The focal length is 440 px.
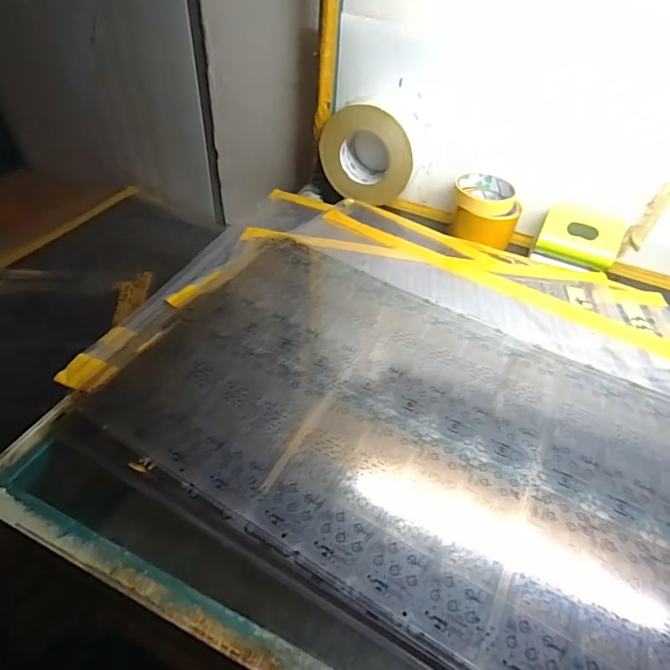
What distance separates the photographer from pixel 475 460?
374 mm

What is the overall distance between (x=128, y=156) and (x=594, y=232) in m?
0.985

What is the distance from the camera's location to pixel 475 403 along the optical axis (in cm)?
42.1

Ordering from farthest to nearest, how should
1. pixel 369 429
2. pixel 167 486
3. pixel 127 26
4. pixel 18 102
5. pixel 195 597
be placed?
1. pixel 18 102
2. pixel 127 26
3. pixel 369 429
4. pixel 167 486
5. pixel 195 597

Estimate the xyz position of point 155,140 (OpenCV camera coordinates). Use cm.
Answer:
(-41.0, -43.8, 101.3)

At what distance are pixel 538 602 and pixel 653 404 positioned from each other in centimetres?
25.7

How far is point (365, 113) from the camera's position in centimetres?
62.7

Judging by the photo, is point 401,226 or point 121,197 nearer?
point 401,226

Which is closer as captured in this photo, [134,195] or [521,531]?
[521,531]

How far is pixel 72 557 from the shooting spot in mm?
309

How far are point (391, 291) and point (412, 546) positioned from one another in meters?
0.309

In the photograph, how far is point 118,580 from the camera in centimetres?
30.1

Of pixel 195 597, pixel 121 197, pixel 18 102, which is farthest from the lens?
pixel 18 102

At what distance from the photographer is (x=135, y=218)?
42.11 inches

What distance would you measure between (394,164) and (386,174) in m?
0.024

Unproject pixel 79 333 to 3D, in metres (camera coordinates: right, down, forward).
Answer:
(-0.426, 0.000, 0.723)

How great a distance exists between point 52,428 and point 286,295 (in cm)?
27.1

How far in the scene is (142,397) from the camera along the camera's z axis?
40.1 cm

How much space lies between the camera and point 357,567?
0.308m

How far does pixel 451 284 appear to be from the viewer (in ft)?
1.834

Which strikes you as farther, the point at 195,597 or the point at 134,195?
the point at 134,195

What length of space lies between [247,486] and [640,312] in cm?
51.5

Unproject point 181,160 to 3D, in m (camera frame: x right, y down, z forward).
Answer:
(-0.353, -0.397, 1.021)
